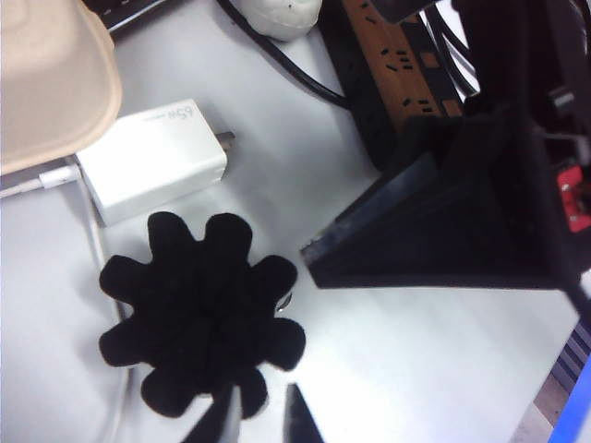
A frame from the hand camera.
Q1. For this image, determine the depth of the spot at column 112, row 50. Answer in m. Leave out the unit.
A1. 0.214

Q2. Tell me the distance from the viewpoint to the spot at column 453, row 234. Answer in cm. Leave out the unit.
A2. 15.1

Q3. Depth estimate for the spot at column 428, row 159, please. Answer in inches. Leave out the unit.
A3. 6.6

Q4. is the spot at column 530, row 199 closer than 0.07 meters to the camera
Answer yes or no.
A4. No.

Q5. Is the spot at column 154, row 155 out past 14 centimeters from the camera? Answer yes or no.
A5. Yes.

